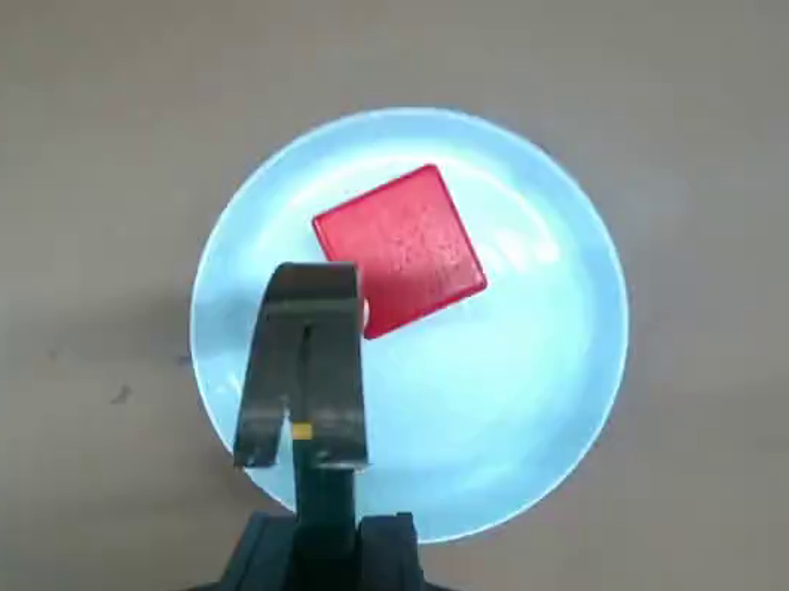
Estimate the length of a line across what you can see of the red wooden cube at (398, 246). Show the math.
Physical size ~ 5.0 cm
Endpoints: (372, 190), (429, 314)
Apparent size = sqrt((429 - 372)**2 + (314 - 190)**2) = 136 px
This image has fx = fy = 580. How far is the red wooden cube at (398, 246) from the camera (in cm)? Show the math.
Distance from the camera = focal length * physical size / apparent size = 580 * 5.0 / 136 = 21.3 cm
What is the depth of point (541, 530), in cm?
27.3
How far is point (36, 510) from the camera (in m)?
0.28
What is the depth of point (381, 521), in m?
0.13
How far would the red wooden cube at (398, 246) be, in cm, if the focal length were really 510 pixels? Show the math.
Distance from the camera = focal length * physical size / apparent size = 510 * 5.0 / 136 = 18.8 cm
